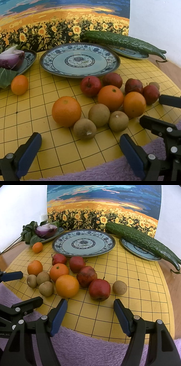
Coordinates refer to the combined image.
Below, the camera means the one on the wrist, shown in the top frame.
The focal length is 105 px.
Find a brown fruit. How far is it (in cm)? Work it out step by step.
Location: (84, 128)
Opposite edges: (73, 128), (96, 128)
Size in the image = 96 − 73 = 23 px
Physical size ≈ 2.4 cm
Distance = focal length × physical size ÷ size in the image = 105 × 2.4 ÷ 23 = 11.0 cm
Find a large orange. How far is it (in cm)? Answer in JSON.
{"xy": [66, 111], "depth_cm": 10.8}
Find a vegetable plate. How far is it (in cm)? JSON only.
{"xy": [28, 59], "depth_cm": 23.1}
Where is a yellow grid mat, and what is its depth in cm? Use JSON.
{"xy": [4, 118], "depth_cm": 13.2}
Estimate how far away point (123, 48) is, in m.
0.277
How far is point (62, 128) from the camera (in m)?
0.126
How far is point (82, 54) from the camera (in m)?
0.241
